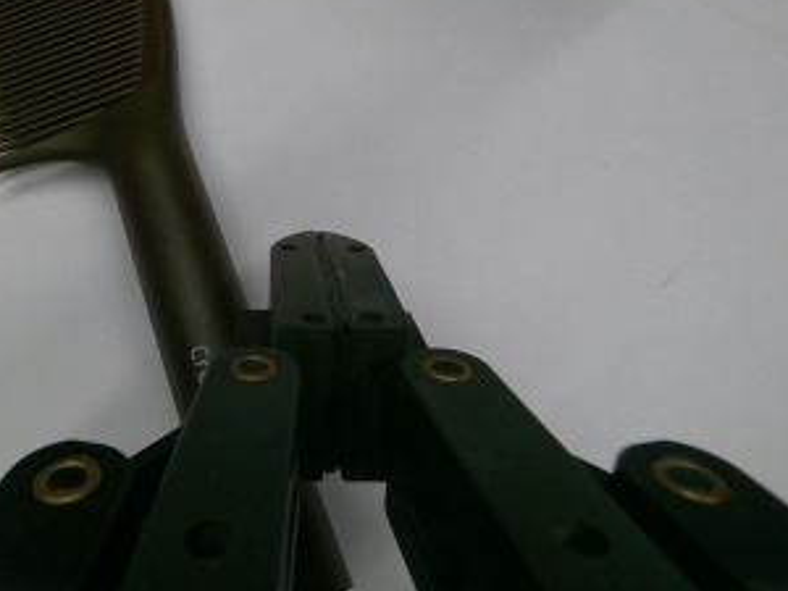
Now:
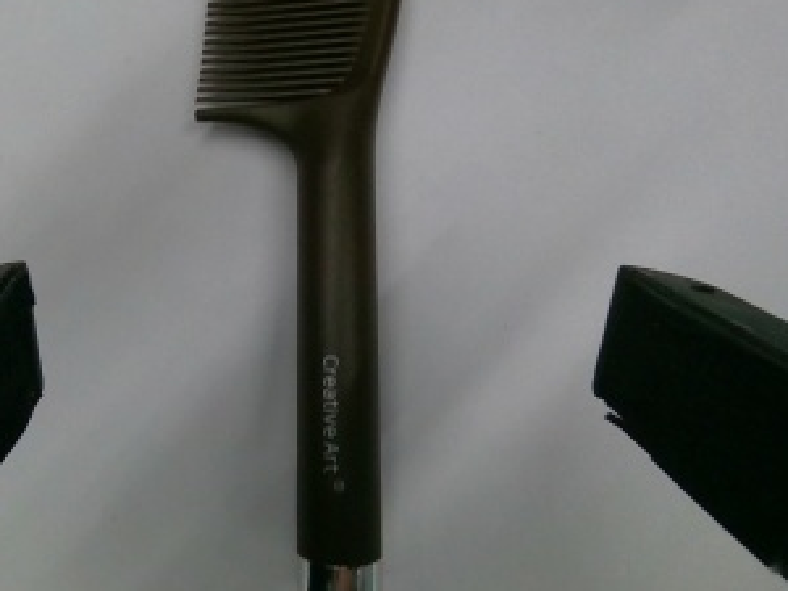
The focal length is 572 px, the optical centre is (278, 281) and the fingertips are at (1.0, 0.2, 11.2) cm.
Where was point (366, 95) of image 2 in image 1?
[162, 88]
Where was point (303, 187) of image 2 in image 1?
[123, 199]
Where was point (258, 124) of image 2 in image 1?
[58, 155]
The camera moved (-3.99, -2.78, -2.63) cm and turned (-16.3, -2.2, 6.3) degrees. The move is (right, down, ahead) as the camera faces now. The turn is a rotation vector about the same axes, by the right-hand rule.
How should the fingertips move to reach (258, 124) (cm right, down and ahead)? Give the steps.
In image 1: (58, 155)
Lens distortion: small
With the camera's turn undone = (58, 155) rotated by (16.3, 2.2, -6.3) degrees = (38, -1)
Shift in x = 38 - 258 = -220 px
Pixels from centre = 38 - 278 = -240 px
Depth = (focal length · move right - pixels from centre · move ahead) / shift = (572 · (-3.99) - (-240) · (-2.63)) / (-220) = (-2282.28 - 631.2) / (-220) = -2913.48 / (-220) = 13.2 cm
Right of the camera = (x - centre x) · depth / focal length = (258 - 278) · 13.2 / 572 = -0.5 cm
Down from the camera = (y - centre y) · depth / focal length = (124 - 281) · 13.2 / 572 = -3.6 cm
Offset = (right, down, depth) - fingertips = (-0.5, -3.6, 13.2) - (1.0, 0.2, 11.2) = (-1.5, -3.8, 2.0) cm
If I closed now, would that point be between the fingertips? no
